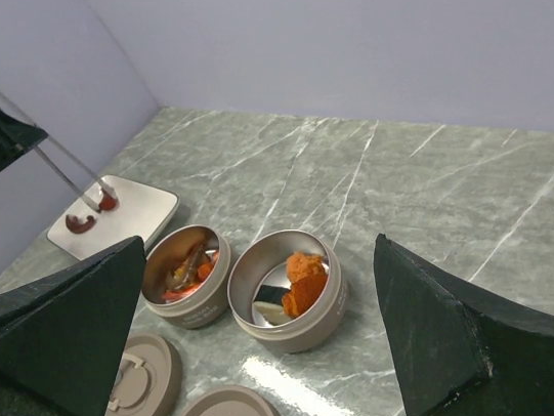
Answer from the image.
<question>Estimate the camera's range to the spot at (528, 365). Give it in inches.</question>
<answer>Roughly 2.3 inches.</answer>
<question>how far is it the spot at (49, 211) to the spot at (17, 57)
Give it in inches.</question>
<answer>Roughly 11.5 inches.</answer>
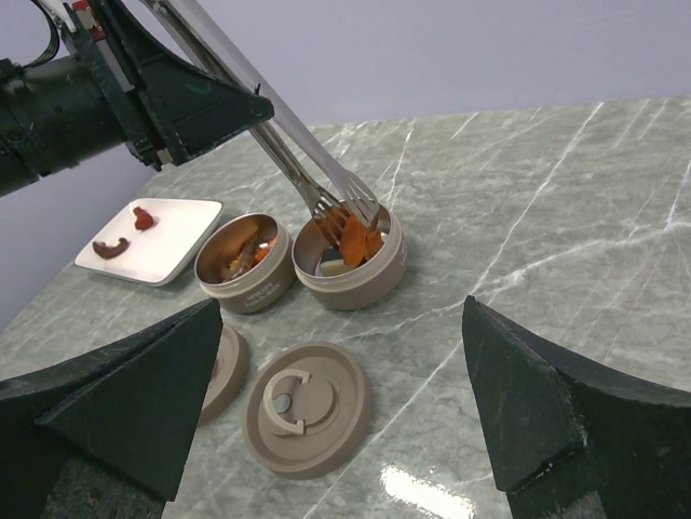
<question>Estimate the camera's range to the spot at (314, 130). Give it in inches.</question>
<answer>Roughly 28.4 inches.</answer>
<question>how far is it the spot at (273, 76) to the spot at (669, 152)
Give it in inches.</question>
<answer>Roughly 22.2 inches.</answer>
